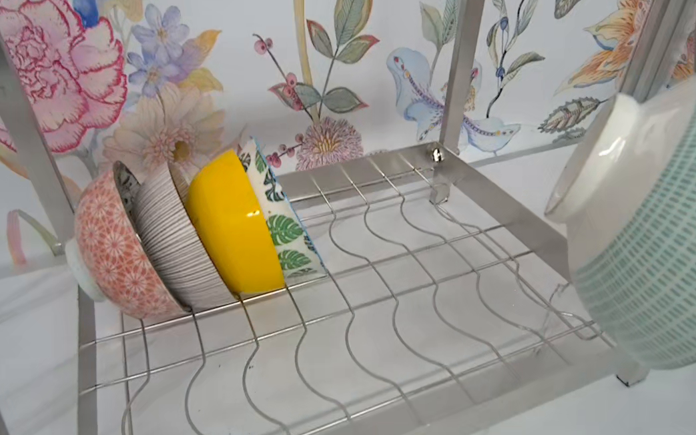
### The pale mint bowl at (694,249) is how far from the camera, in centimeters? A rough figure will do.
14

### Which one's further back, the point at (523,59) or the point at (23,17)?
point at (523,59)

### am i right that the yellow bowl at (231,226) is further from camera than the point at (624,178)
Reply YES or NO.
YES

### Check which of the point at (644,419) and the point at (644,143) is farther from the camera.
point at (644,419)

